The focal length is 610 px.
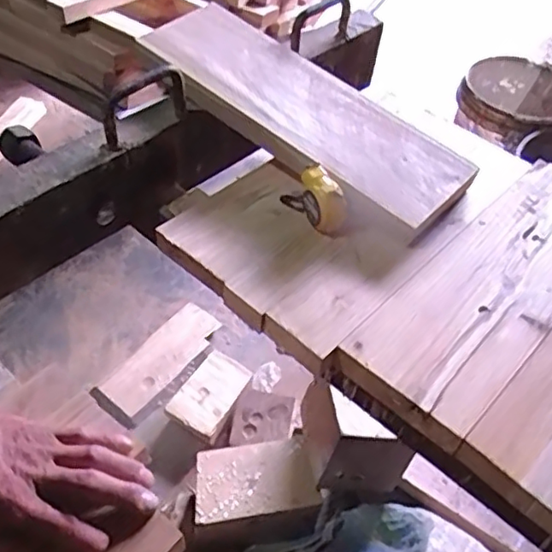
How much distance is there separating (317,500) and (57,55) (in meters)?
1.016

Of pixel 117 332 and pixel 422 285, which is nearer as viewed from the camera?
pixel 422 285

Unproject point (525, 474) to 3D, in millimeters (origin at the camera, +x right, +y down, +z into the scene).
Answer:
(206, 164, 510)

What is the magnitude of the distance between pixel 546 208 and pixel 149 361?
0.928m

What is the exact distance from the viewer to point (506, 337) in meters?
0.619

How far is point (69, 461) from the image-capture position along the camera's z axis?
0.465 meters

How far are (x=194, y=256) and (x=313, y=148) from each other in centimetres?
19.9

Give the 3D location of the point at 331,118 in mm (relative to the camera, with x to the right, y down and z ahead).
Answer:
(68, -195, 761)

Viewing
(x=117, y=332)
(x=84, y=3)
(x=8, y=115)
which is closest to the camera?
(x=84, y=3)

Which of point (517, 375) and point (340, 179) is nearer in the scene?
point (517, 375)

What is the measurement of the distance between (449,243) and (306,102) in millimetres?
250

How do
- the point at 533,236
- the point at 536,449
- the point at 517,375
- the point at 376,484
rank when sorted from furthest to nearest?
the point at 376,484 → the point at 533,236 → the point at 517,375 → the point at 536,449

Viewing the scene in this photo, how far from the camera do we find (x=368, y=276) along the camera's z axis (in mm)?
654

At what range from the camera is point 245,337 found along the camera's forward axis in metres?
1.441

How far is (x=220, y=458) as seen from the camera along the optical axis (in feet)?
3.585

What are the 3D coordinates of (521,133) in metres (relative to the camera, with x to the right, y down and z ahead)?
(0.645, -0.374, 1.619)

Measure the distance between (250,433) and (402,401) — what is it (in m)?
0.729

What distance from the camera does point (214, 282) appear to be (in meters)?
0.646

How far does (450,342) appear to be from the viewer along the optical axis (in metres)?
0.599

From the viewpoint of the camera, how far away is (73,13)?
1.246 metres

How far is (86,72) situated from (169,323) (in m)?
0.587

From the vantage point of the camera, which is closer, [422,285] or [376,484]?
[422,285]

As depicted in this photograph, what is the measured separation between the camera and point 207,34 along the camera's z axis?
2.727 feet
